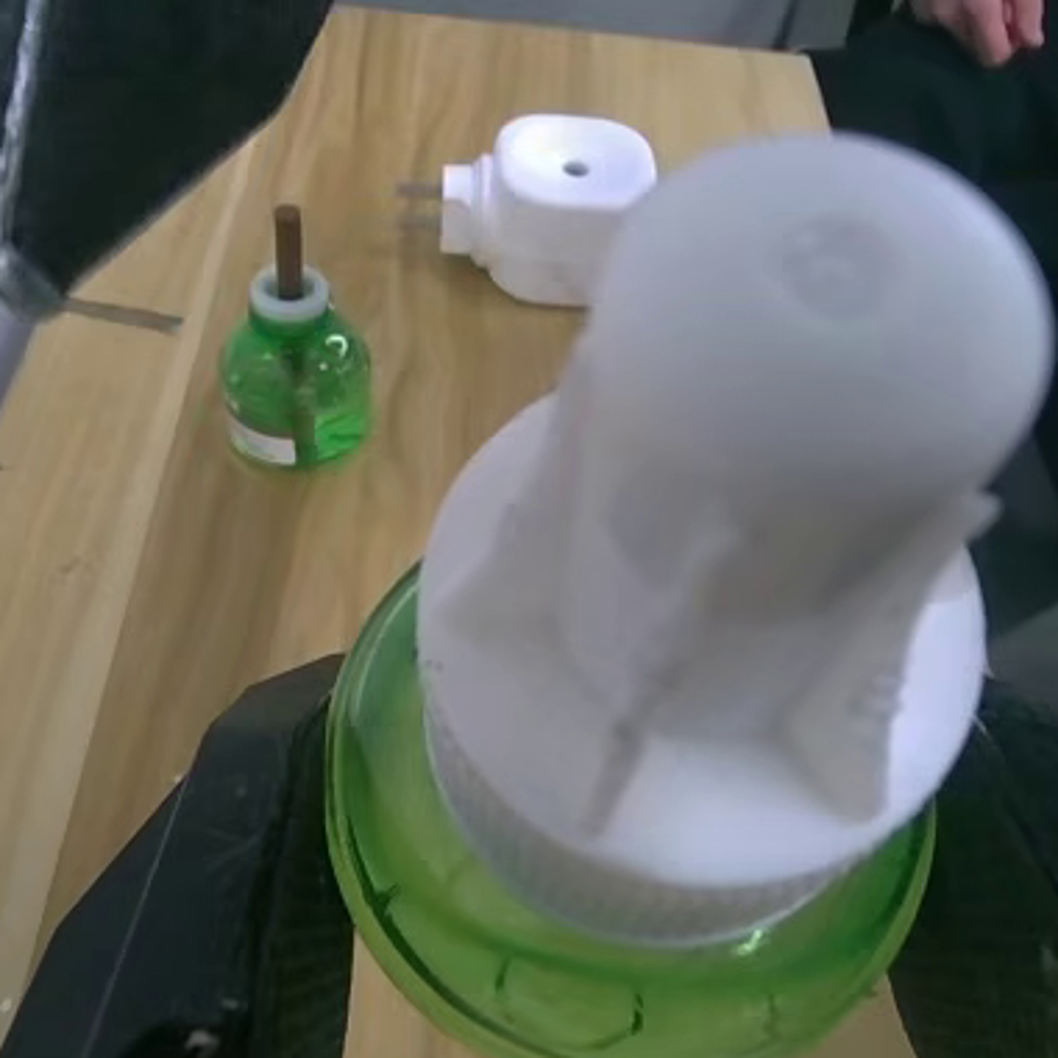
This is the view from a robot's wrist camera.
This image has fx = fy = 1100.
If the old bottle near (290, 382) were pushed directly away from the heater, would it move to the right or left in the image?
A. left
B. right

A

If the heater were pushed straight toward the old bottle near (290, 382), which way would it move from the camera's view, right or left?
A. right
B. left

B

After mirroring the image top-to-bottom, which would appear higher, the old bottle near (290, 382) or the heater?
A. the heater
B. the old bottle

B

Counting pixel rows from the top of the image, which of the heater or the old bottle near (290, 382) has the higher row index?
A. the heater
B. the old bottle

B

